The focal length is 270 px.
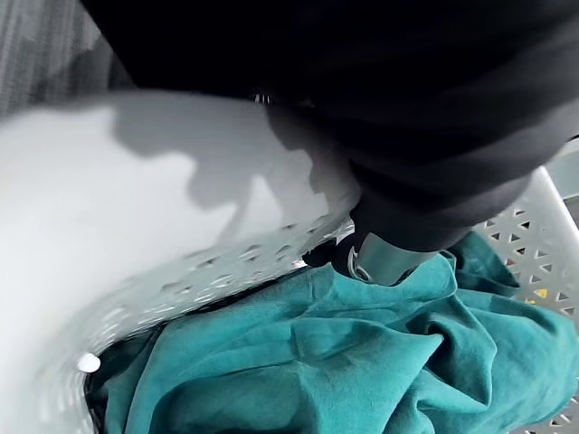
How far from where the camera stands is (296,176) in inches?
2.50

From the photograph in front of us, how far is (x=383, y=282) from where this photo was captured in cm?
9.7

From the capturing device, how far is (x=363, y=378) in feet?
0.387

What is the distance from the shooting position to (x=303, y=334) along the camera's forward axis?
13.4 centimetres

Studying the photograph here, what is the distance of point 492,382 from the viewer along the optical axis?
13.7 cm

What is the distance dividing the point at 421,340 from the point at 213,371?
0.325 feet

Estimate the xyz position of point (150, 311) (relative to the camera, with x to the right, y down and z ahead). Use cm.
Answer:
(-4.6, 2.7, 8.7)

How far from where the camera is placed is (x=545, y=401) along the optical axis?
146 millimetres

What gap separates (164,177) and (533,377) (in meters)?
0.195

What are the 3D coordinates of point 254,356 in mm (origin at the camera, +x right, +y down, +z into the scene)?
(-19, 61, 127)

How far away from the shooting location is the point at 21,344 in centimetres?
4.7

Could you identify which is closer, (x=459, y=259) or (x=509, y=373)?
(x=509, y=373)

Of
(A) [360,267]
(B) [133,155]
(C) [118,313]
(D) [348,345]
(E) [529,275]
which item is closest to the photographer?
(B) [133,155]

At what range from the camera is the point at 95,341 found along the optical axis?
0.266 feet

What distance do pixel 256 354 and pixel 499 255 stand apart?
0.610ft

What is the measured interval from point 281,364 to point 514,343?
0.427 feet

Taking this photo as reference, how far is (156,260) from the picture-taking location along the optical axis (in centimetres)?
5.7

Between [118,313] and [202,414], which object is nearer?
[118,313]

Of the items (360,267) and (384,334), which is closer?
(360,267)

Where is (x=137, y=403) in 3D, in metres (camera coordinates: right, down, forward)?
(-0.066, 0.074, 0.115)

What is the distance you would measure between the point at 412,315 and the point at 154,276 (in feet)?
0.467

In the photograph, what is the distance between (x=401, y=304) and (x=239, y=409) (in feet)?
0.326

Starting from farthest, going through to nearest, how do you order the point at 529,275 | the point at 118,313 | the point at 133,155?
the point at 529,275
the point at 118,313
the point at 133,155
